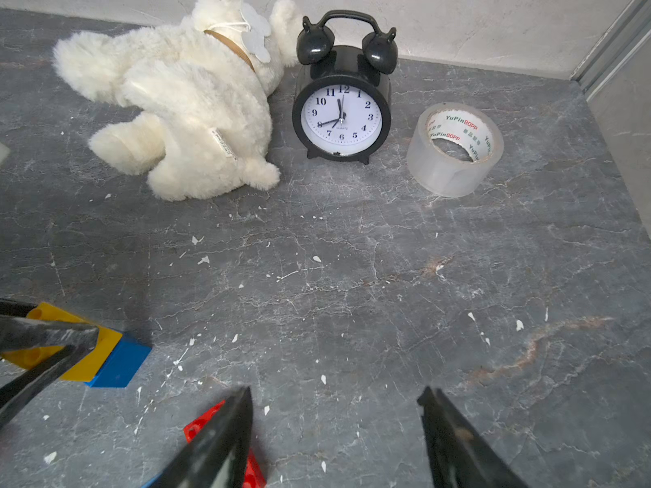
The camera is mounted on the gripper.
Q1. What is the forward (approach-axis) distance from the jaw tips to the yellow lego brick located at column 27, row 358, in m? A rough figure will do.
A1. Roughly 0.04 metres.

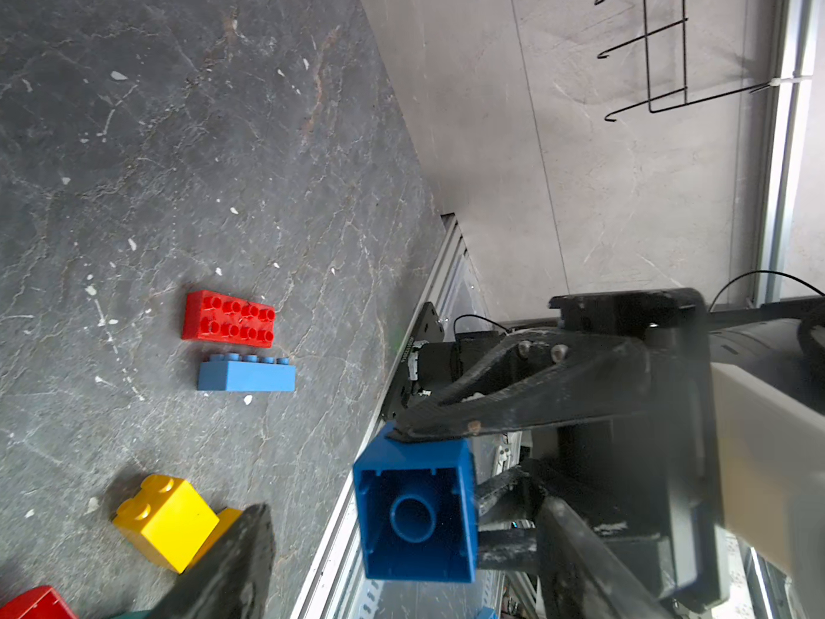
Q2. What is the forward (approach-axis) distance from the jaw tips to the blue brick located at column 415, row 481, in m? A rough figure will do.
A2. Roughly 0.02 metres.

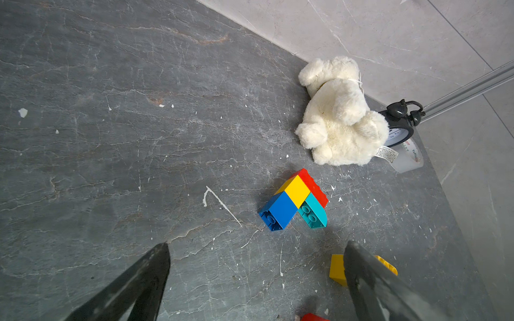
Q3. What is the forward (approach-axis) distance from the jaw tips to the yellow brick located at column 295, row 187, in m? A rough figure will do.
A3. Roughly 0.16 metres.

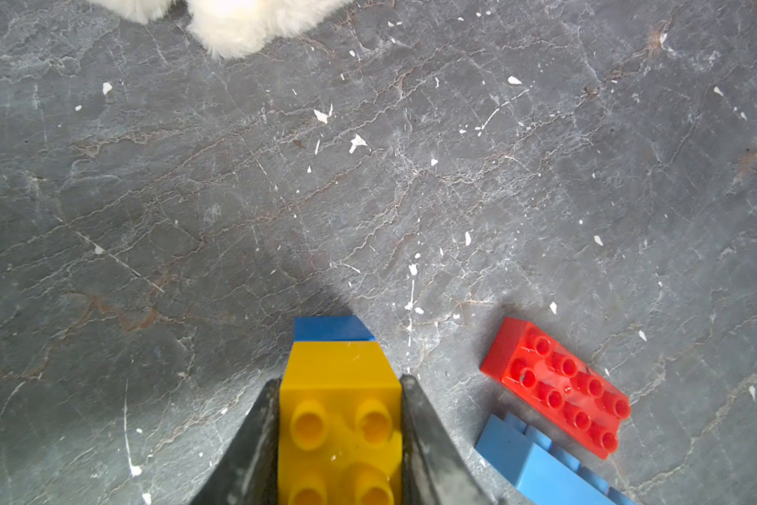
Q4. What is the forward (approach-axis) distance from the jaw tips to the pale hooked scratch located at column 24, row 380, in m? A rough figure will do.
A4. Roughly 0.03 metres.

